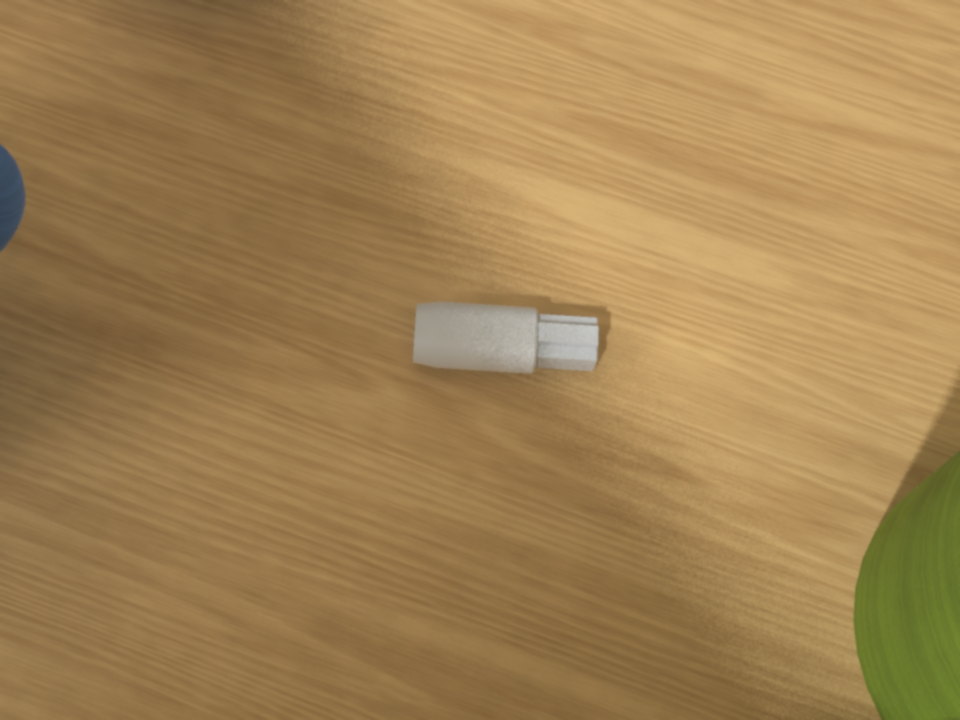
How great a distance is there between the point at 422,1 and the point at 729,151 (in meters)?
0.096

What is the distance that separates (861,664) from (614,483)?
7.0cm

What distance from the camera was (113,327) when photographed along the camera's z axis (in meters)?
0.329

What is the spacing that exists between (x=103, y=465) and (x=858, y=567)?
7.16 inches

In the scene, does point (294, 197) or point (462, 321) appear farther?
point (294, 197)

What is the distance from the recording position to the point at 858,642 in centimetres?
30.7

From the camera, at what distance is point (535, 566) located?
31.1 cm

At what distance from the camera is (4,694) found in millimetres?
292

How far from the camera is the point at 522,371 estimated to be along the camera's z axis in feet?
1.065

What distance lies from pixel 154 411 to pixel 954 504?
18.3 centimetres

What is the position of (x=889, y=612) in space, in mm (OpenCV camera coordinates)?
(89, 55, 288)

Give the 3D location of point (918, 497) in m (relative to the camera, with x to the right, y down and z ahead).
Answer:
(0.097, 0.030, 0.293)

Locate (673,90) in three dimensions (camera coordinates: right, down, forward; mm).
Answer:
(54, -75, 367)

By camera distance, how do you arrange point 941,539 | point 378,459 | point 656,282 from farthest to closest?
point 656,282
point 378,459
point 941,539

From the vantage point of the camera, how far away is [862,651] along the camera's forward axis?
0.998ft

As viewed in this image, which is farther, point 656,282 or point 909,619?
point 656,282

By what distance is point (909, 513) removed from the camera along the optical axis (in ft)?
0.961

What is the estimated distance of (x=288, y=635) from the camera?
0.301 metres

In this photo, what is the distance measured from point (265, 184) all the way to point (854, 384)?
161mm

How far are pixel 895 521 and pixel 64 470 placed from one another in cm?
19.4

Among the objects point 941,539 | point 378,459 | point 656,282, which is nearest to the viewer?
point 941,539

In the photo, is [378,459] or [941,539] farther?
[378,459]

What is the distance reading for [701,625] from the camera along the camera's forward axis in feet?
1.011
